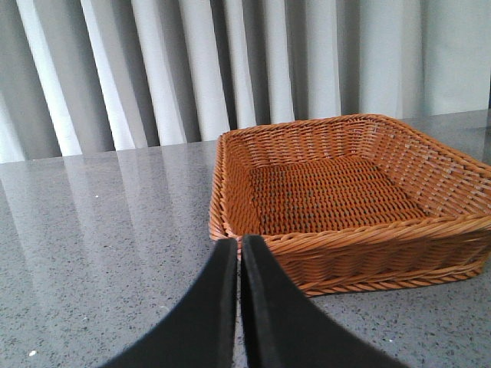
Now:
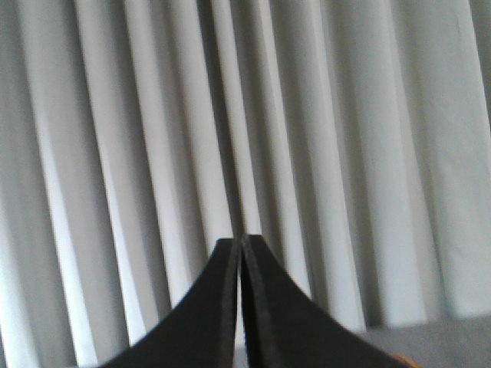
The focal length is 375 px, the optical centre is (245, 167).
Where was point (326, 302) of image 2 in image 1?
[306, 102]
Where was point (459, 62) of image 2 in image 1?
out of view
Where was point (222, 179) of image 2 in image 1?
out of view
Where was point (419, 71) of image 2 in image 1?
out of view
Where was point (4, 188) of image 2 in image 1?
out of view
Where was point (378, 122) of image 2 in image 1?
out of view
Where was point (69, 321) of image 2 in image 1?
[50, 119]
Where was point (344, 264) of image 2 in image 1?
[326, 59]
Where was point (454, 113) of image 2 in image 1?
out of view
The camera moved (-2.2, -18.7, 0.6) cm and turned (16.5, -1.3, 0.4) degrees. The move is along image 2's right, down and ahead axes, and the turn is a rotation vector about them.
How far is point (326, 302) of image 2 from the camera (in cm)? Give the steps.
In image 1: (306, 102)
Lens distortion: small
Corrected for the turn = (306, 102) rotated by (-16.5, 1.3, -0.4) degrees = (314, 210)
Parallax in y = 210 − 302 = -92 px
Pixels from centre = 210 − 167 = 43 px
Depth = (focal length × move down − pixels from centre × move ahead) ÷ parallax = (375 × (-18.7) − 43 × 0.6) ÷ (-92) = (-7012.5 − 25.8) ÷ (-92) = -7038.3 ÷ (-92) = 76.5 cm
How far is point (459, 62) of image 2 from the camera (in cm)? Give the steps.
In image 1: out of view, so can't triangulate
Depth by eye ≈ 72.9 cm
